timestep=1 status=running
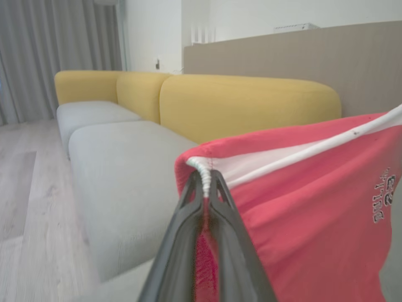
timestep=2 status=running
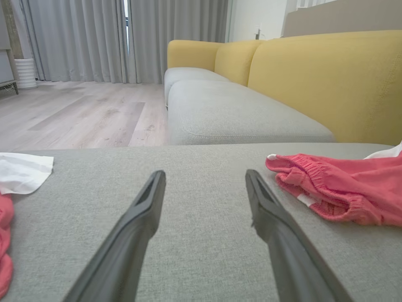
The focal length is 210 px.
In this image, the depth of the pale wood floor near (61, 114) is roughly 1.780 metres.
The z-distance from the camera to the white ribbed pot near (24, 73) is 2.507 metres.
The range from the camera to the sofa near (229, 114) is 0.715 metres.
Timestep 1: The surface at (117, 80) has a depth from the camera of 2.371 metres.
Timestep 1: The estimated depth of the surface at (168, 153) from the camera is 0.873 metres.
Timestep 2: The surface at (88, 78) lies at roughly 3.351 metres from the camera.
